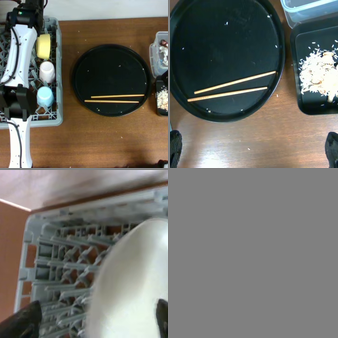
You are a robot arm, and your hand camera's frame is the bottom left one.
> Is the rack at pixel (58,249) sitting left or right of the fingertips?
left
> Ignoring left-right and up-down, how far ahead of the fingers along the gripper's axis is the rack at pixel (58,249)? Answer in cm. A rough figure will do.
31
